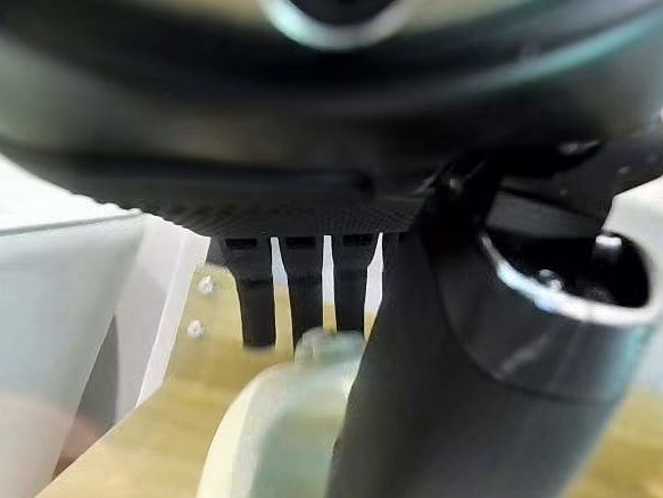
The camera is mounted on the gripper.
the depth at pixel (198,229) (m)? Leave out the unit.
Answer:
0.083
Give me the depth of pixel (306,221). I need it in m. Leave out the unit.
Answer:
0.079
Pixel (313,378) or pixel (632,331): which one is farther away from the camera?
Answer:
pixel (313,378)
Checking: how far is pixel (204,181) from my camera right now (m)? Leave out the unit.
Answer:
0.061
